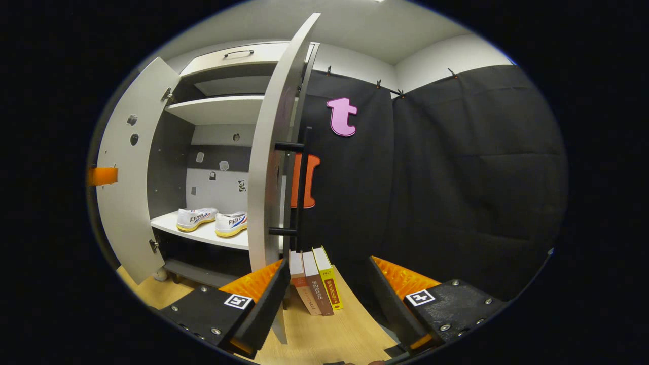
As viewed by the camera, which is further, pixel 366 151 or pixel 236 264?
pixel 366 151

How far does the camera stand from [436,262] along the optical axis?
0.613 meters

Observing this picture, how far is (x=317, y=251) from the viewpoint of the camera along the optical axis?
0.529 metres

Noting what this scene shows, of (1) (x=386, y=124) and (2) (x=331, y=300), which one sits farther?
(1) (x=386, y=124)

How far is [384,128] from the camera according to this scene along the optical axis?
935 mm

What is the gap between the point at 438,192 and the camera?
70.0 centimetres

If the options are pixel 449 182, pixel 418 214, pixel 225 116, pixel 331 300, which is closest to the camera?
pixel 331 300

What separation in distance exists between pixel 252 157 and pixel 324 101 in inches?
34.51

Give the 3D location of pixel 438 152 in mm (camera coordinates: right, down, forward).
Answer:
(616, -207, 704)

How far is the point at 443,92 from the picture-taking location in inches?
23.41

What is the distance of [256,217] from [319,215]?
2.348 feet

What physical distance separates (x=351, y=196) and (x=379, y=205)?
20.1 centimetres

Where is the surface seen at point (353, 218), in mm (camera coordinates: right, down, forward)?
(155, 207, 886)

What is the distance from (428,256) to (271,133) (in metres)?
0.954

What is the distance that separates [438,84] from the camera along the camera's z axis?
24.16 inches

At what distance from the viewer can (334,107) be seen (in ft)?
2.729

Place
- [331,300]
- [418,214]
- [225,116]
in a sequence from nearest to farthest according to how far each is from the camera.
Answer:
[331,300] → [225,116] → [418,214]

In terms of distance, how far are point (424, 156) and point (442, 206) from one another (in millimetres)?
343

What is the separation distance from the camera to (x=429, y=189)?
29.63 inches

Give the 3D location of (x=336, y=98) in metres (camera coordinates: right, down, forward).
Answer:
(0.069, -0.605, 0.847)

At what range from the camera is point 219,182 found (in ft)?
2.072

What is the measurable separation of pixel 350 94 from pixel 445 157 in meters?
0.720

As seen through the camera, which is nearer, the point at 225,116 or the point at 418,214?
the point at 225,116
